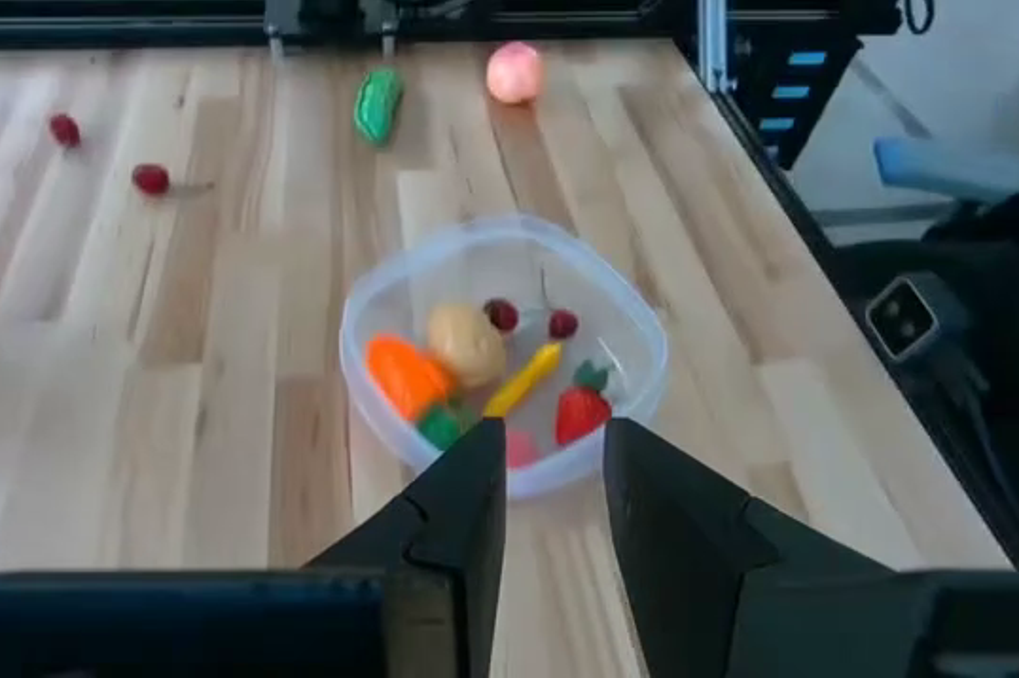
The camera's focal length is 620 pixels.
To push the carrot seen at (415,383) closer to the strawberry seen at (584,410), which way in the camera image should the gripper shove it, right or left?
=> Right
Moving from the carrot to the strawberry seen at (584,410), does the horizontal pixel coordinate increase?
=> Yes
